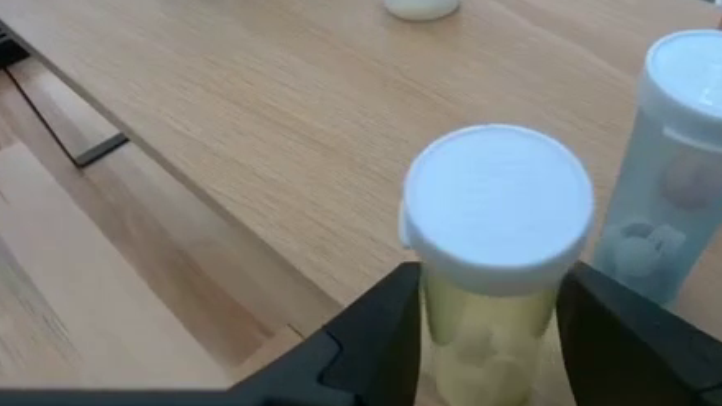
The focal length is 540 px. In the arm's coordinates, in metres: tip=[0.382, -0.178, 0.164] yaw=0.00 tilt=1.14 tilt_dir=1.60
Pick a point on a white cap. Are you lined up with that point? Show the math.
White cap: pixel (499, 204)
Where the gripper would land, going straight down: (492, 286)
Offset right in the picture ≈ 0.001 m
Offset up in the picture ≈ -0.004 m
Picture right, in the arm's axes = (cos(yaw), sin(yaw)) = (cos(0.00), sin(0.00)) = (1.000, 0.000)
Picture up, in the arm's axes = (-sin(yaw), cos(yaw)) = (0.000, 1.000)
Move = offset right · picture right + offset up · picture up = 0.001 · (1.000, 0.000) + (-0.004) · (0.000, 1.000) = (0.001, -0.004) m
New position = tip + move = (0.382, -0.178) + (0.001, -0.004) = (0.383, -0.182) m
Length of the move = √(0.001² + (-0.004)²) = 0.004 m
Lined up (within 0.02 m)? 0.004 < 0.02, so yes
